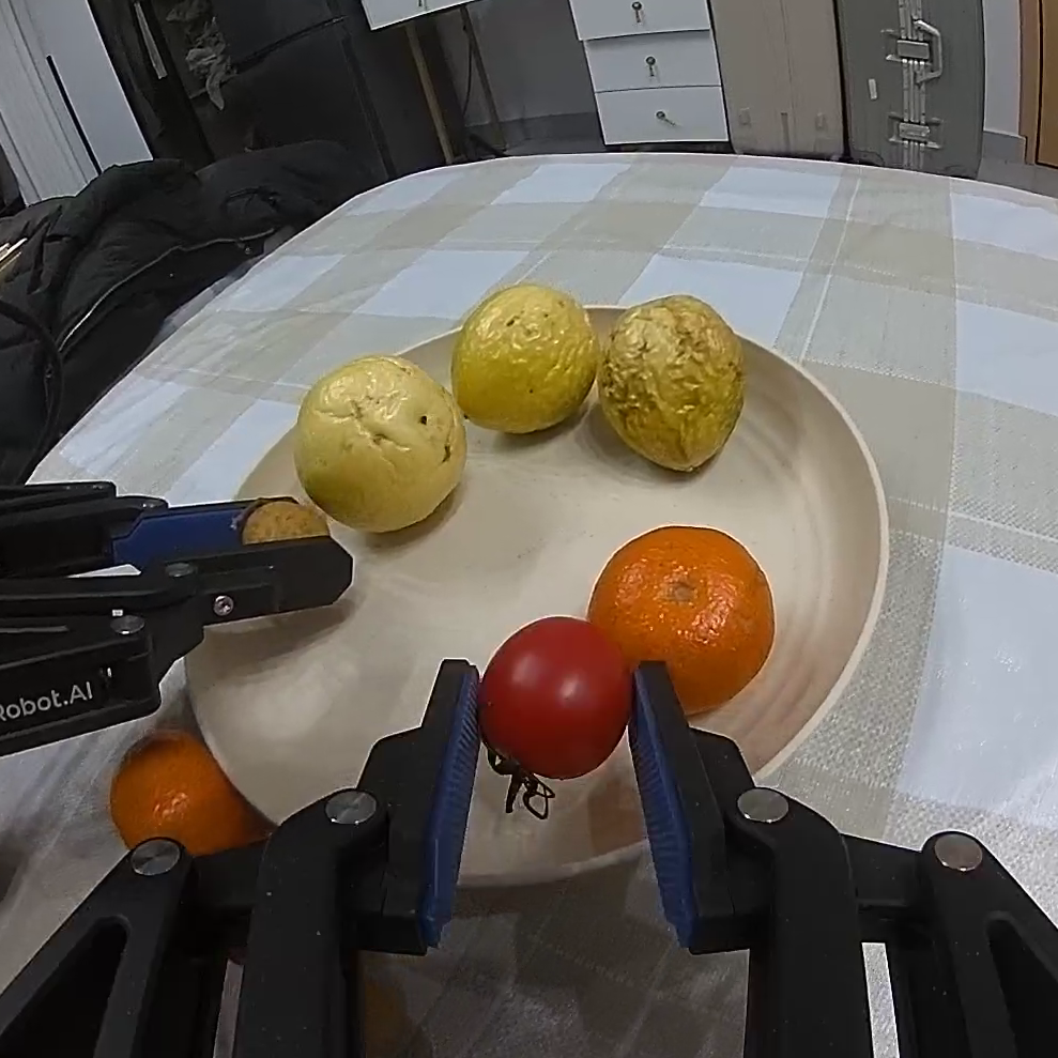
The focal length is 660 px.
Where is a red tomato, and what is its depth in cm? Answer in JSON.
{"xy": [556, 694], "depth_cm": 10.9}
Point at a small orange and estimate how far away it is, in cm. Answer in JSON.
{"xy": [683, 603], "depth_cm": 13.0}
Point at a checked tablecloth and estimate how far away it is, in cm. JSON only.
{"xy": [1057, 534], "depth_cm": 15.3}
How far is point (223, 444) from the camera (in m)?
0.281
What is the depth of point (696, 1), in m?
1.206
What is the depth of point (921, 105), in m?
1.165
